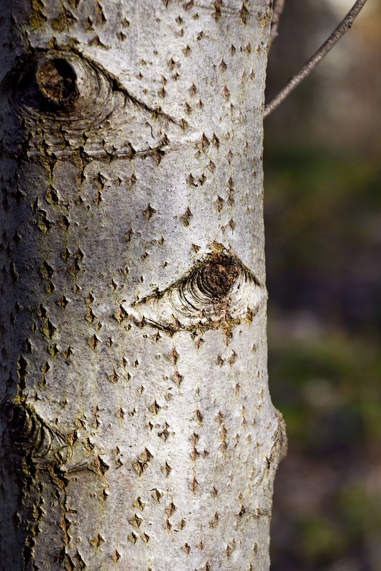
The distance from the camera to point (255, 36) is 21.4 inches.
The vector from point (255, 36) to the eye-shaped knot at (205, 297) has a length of 7.1 inches.
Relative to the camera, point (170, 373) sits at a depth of 21.3 inches.
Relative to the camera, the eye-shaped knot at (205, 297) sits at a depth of 21.3 inches.
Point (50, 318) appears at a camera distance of 21.1 inches.
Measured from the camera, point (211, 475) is 22.1 inches away.
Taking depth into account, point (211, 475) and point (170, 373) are 3.2 inches apart.
